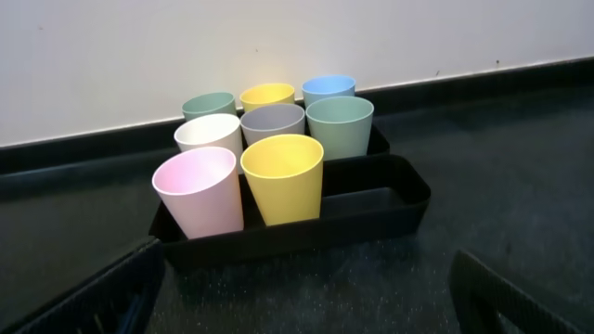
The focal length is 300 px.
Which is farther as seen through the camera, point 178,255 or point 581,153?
point 581,153

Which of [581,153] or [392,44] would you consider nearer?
[581,153]

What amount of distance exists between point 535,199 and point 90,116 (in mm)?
626

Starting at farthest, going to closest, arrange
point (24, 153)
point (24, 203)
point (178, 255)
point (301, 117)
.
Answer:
1. point (24, 153)
2. point (24, 203)
3. point (301, 117)
4. point (178, 255)

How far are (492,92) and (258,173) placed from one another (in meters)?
0.457

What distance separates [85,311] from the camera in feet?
0.232

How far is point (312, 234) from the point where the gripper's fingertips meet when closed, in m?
0.181

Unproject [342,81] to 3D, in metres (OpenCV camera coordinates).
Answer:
(0.075, -0.127, 0.439)

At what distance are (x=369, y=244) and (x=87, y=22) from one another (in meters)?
0.481

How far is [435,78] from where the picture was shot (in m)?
0.507

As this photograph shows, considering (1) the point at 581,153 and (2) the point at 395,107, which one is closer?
(1) the point at 581,153

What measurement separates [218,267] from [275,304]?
71 millimetres

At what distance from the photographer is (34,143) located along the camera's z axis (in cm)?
49.6

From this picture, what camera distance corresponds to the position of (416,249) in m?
0.276

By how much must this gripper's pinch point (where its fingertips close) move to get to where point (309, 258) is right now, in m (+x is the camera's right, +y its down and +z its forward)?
(0.018, 0.049, 0.187)

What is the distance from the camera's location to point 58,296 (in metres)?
0.070

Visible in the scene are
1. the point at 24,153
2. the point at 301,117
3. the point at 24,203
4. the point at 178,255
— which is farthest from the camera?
the point at 24,153

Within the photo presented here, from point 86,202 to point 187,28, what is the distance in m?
0.286

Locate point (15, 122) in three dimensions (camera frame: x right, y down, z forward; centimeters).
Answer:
(-45.3, -7.4, 49.1)

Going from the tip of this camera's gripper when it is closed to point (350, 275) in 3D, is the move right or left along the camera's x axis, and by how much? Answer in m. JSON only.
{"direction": "right", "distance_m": 0.052}

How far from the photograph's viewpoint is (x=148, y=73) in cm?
46.9

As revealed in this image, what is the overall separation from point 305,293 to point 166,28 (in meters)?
0.410

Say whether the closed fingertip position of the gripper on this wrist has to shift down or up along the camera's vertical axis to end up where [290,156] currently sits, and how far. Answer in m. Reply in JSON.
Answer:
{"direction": "up", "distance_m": 0.047}

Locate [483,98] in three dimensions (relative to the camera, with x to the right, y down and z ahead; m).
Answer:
(0.332, -0.119, 0.514)

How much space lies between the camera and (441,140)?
421 mm

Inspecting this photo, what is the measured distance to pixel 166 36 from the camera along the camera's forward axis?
0.443m

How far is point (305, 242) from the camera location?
0.281 m
